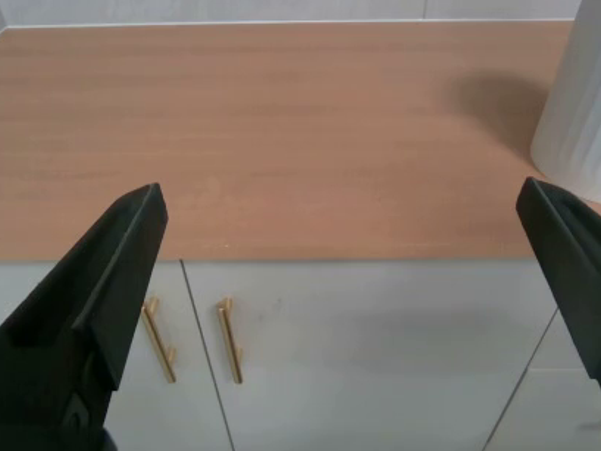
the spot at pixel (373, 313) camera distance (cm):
50.2
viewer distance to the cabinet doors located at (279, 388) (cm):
63.4
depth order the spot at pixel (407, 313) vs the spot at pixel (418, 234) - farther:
spot at pixel (407, 313)
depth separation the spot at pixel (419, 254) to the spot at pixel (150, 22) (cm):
44.8
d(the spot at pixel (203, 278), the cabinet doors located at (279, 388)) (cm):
24.9
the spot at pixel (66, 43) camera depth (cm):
80.8
